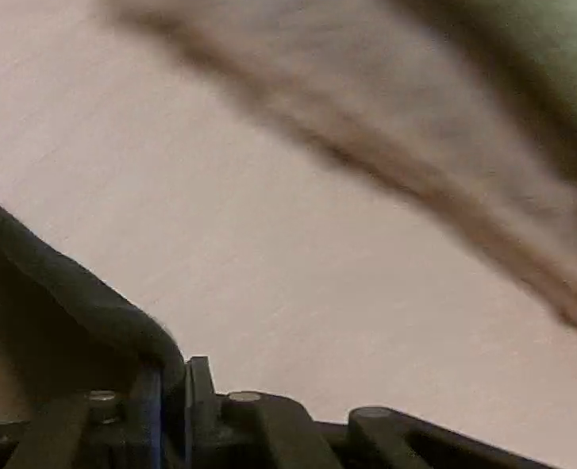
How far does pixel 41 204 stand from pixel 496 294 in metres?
0.41

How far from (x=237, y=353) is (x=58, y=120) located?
8.13 inches

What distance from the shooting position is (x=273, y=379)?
1.214 ft

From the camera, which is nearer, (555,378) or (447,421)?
(447,421)

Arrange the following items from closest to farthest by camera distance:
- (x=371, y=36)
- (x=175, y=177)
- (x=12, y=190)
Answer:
1. (x=12, y=190)
2. (x=175, y=177)
3. (x=371, y=36)

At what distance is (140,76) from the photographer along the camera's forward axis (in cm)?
46.3

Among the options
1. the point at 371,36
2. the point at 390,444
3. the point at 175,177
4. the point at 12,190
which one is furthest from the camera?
the point at 371,36

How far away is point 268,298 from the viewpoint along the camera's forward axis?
1.328ft

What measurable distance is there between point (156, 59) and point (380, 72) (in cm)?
19.4

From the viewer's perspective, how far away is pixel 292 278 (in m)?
0.43

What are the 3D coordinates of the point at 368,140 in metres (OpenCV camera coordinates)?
(0.073, -0.082, 0.523)

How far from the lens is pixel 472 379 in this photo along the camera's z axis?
0.47m

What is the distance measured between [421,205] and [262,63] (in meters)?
0.20

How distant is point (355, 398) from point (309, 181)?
189 mm

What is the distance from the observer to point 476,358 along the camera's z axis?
0.48m

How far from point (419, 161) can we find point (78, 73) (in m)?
0.30

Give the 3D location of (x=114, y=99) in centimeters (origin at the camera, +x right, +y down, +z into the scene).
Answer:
(-13.2, -10.5, 43.6)

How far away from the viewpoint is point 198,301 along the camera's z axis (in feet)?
1.23

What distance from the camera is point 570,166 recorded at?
0.54m

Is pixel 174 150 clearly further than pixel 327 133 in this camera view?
No

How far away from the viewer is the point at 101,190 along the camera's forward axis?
38.3 centimetres

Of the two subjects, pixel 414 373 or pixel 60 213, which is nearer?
pixel 60 213

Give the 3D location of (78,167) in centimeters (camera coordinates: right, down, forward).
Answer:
(-14.1, -4.6, 38.3)
